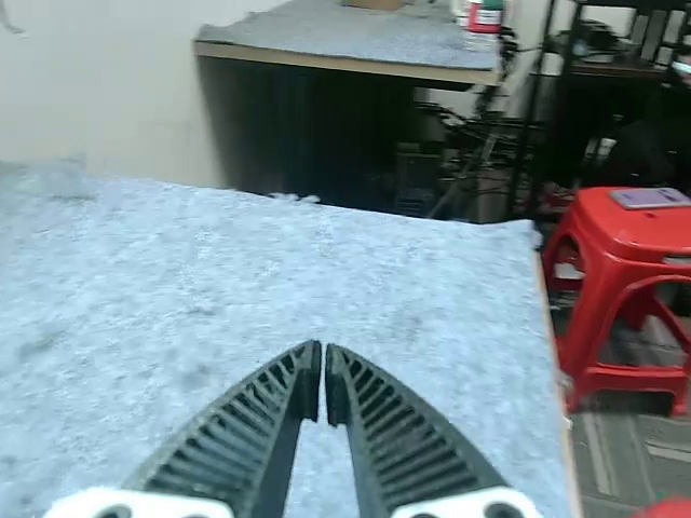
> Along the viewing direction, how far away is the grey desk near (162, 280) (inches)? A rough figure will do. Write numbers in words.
thirteen inches
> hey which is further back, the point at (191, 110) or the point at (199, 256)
the point at (191, 110)
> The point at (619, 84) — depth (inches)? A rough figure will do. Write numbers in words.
fifty inches
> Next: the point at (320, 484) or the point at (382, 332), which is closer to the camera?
the point at (320, 484)
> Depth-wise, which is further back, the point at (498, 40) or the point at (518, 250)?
the point at (498, 40)
